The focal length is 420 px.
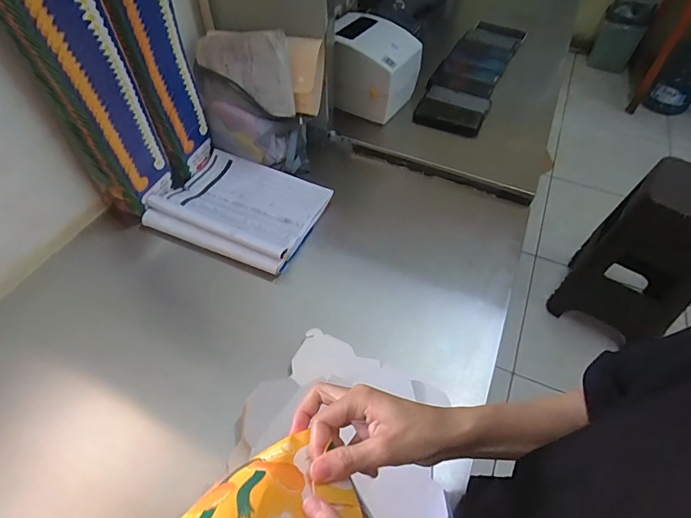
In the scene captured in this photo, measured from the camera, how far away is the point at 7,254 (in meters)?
0.72

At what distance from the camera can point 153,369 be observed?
3.802ft

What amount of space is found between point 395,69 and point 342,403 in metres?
0.79

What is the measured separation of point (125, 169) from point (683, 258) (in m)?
1.44

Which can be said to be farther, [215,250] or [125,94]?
[215,250]

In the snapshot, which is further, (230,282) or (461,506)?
(230,282)

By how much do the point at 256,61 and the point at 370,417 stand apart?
0.75 m

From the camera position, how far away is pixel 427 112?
103.5 centimetres

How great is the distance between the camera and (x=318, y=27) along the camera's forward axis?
897mm

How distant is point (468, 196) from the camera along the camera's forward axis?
3.113 feet

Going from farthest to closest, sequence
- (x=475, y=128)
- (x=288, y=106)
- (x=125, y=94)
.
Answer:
(x=475, y=128)
(x=288, y=106)
(x=125, y=94)

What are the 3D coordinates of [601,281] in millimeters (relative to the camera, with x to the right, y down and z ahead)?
(923, 82, 1501)

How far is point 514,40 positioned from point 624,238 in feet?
2.20

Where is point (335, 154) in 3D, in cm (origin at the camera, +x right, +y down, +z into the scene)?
(-2.5, -26.2, 104.2)

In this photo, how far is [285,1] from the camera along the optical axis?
2.839ft

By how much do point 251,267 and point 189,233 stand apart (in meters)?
0.14

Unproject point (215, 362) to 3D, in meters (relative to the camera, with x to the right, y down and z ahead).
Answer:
(-0.373, 0.299, 1.209)

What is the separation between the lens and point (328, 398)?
0.36 meters

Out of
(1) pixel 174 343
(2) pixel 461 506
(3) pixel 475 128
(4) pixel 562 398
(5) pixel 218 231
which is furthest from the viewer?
(1) pixel 174 343

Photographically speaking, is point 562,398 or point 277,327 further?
point 277,327

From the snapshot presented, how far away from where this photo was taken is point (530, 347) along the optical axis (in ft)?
5.08

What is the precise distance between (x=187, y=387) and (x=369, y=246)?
649mm

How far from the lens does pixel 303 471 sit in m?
0.31
